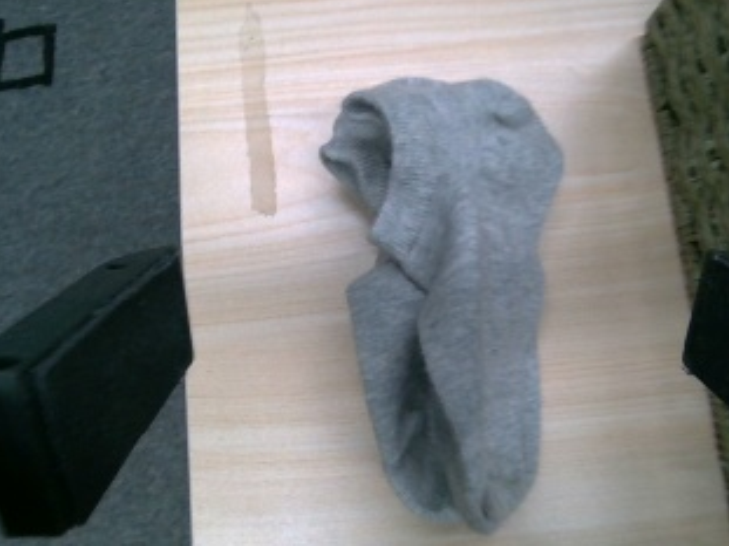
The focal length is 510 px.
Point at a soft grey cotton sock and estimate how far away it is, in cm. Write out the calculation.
Position in the image: (441, 151)
Endpoints: (350, 305), (540, 305)
Apparent span = 540 - 350 = 190 px
Physical span ~ 6.6 cm
Depth = focal length * physical span / apparent span = 510 * 6.6 / 190 = 17.7 cm
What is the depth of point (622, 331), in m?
0.182
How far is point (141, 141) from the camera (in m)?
0.866
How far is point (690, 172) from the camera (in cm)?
17.6
